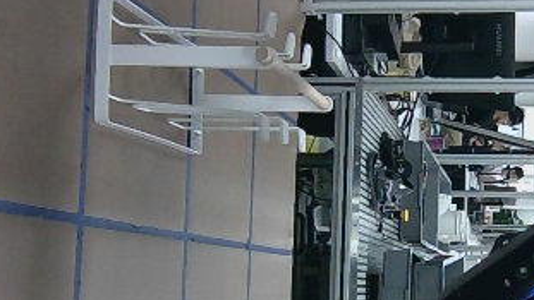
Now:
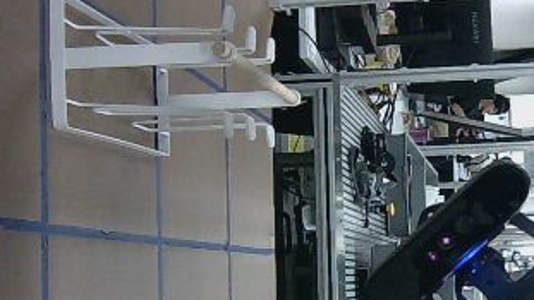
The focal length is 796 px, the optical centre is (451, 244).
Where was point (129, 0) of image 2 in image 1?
[172, 0]
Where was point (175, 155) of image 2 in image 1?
[206, 153]
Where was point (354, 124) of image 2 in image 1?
[374, 129]
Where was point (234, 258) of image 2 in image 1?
[254, 257]
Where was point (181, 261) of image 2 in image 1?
[204, 257]
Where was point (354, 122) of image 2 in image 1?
[374, 127]
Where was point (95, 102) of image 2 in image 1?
[135, 98]
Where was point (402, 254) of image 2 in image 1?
moved
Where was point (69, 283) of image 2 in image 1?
[100, 275]
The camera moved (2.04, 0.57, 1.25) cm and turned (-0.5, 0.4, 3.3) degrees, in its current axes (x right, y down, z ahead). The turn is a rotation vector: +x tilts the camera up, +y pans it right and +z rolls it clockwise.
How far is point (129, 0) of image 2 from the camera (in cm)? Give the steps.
Match in image 1: (172, 0)
Lens distortion: small
Without the rotation = (172, 0) rotated by (0.5, -0.4, -3.3) degrees = (151, 8)
Parallax in x = 151 - 129 = 22 px
Pixels from centre = 151 - 451 = -300 px
Depth = (focal length * move right - pixels from centre * move ahead) / parallax = (796 * 2.04 - (-300) * 1.25) / 22 = (1623.84 - (-375)) / 22 = 1998.84 / 22 = 90.9 cm
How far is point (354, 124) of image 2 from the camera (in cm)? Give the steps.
Match in image 1: (374, 129)
Lens distortion: small
Without the rotation = (374, 129) rotated by (0.5, -0.4, -3.3) degrees = (362, 127)
Parallax in x = 362 - 354 = 8 px, too small to triangulate
Depth by eye ≈ 220.3 cm
